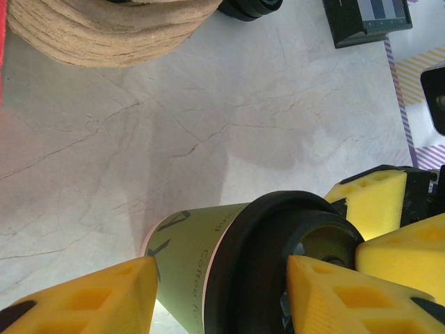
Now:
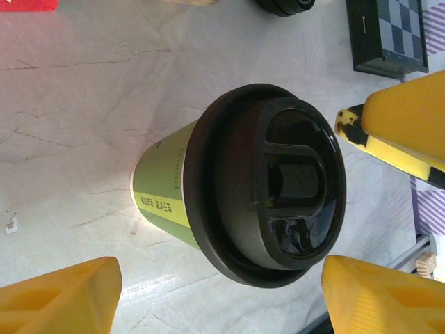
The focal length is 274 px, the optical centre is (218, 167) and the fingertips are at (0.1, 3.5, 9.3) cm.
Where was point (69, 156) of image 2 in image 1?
[61, 260]
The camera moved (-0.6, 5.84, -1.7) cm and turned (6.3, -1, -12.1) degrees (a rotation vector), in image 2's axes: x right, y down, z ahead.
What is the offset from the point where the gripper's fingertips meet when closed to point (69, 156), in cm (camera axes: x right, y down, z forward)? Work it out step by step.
Same point in image 1: (61, 260)
Lens distortion: small
Corrected for the turn = (61, 260) rotated by (-6.3, 1, 12.1) degrees = (42, 257)
Parallax in y = 257 - 156 = 101 px
Pixels from centre = 257 - 167 = 90 px
Depth = (focal length * move down - pixels from centre * move ahead) / parallax = (274 * 5.84 - 90 * (-1.7)) / 101 = (1600.16 - (-153)) / 101 = 1753.16 / 101 = 17.4 cm
Right of the camera = (x - centre x) * depth / focal length = (69 - 218) * 17.4 / 274 = -9.5 cm
Down from the camera = (y - centre y) * depth / focal length = (156 - 167) * 17.4 / 274 = -0.7 cm
From the fingertips = (right, down, depth) - fingertips = (-9.5, -0.7, 17.4) - (0.1, 3.5, 9.3) = (-9.6, -4.2, 8.1) cm
Would the fingertips close on that exact spot? no
